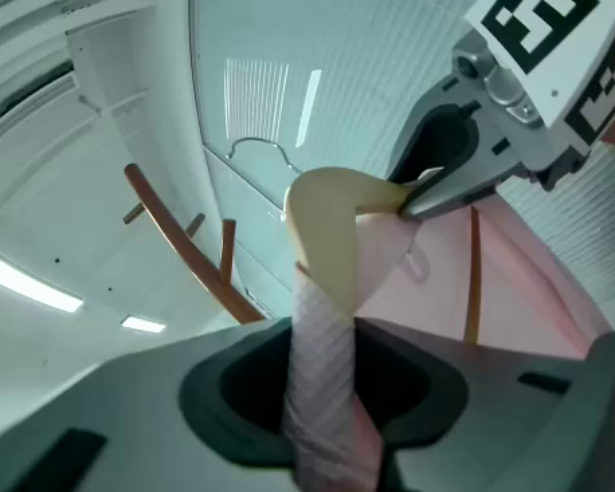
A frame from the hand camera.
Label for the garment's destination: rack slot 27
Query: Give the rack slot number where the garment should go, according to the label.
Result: The garment should go in rack slot 27.
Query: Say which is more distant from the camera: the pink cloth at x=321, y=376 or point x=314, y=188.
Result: Point x=314, y=188.
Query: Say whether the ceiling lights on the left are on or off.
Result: on
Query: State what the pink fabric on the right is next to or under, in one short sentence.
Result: The pink fabric is below the other gripper with the black-and-white markers.
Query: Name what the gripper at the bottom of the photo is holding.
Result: a piece of light pinkish fabric
